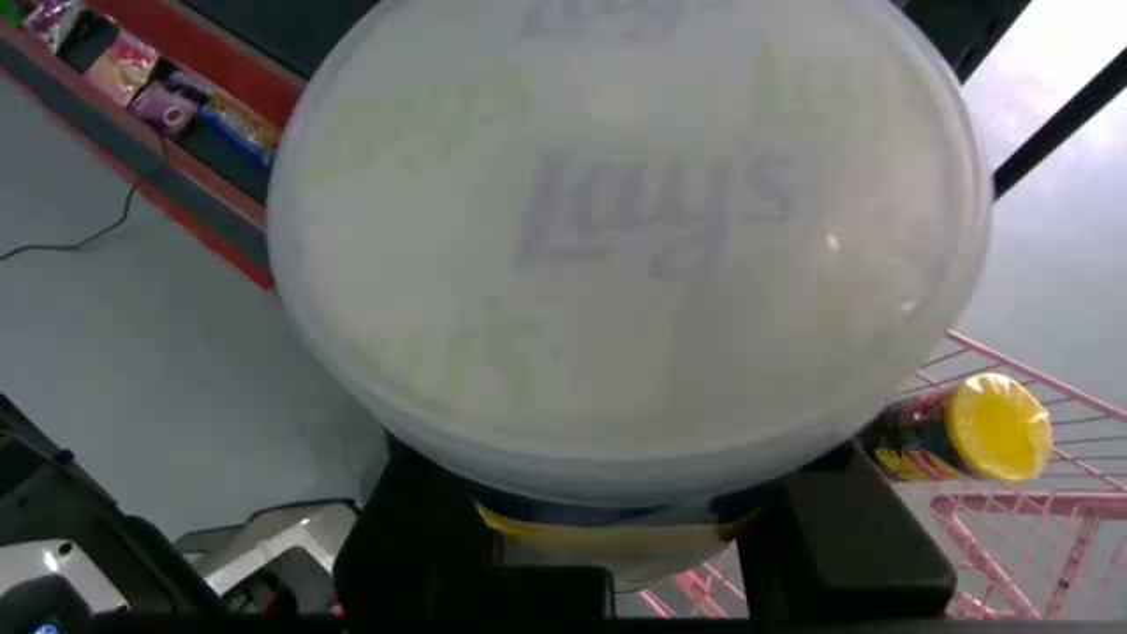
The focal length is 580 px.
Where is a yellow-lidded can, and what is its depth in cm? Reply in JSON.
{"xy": [967, 432], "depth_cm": 38.0}
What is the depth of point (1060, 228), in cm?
134.3
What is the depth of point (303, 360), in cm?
121.8
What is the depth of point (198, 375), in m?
1.22
